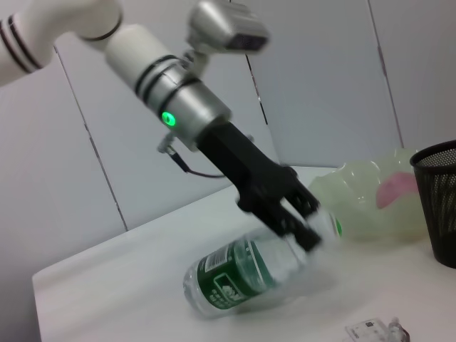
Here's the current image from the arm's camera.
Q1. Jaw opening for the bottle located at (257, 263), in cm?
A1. around 5.7 cm

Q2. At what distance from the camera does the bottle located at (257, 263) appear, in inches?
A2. around 16.4 in

